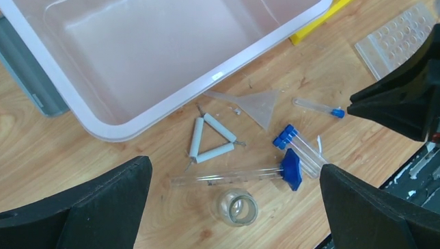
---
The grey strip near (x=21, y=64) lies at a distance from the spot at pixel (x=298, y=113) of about 342 millimeters.
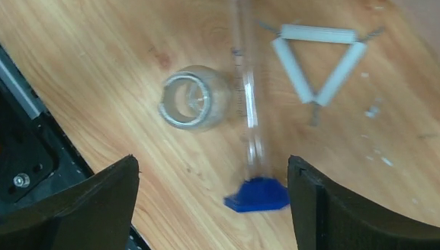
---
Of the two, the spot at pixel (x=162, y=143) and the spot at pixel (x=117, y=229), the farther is the spot at pixel (x=162, y=143).
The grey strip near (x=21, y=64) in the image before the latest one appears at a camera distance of 254 millimeters.
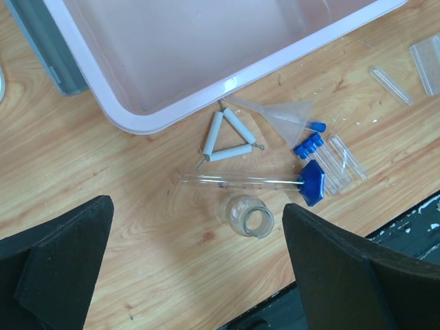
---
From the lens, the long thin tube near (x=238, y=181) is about 375 millimeters away.
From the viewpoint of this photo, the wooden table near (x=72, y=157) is 333 millimeters away.
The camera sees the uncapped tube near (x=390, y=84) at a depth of 425 millimeters.
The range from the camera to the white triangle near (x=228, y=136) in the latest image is 375 millimeters.
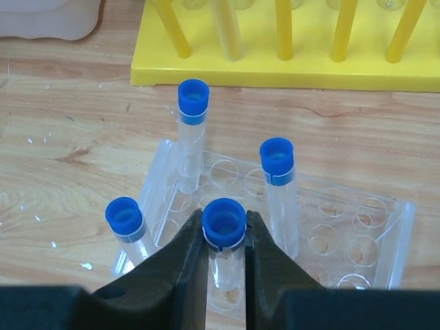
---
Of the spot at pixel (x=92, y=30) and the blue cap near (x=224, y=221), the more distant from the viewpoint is the spot at pixel (x=92, y=30).
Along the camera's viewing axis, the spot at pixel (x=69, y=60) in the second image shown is 293 millimeters out.
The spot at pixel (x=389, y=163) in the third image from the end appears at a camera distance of 256 millimeters.
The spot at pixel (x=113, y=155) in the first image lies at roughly 384 millimeters from the camera.
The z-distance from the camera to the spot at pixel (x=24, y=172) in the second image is 306 millimeters.
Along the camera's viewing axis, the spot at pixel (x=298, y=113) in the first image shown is 441 millimeters out.
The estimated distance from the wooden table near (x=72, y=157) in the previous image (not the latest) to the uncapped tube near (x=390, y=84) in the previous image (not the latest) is 428 millimeters.
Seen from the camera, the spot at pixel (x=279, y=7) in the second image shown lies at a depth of 257 millimeters.
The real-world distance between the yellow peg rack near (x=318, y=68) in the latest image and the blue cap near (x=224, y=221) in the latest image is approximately 152 millimeters.
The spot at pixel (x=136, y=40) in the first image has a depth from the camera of 409 millimeters.
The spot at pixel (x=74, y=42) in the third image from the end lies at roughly 290 millimeters from the camera.
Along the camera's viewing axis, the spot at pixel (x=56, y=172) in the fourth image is 258 millimeters out.
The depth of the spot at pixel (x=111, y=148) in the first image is 385 millimeters.
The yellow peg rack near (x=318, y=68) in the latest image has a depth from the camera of 234 millimeters.
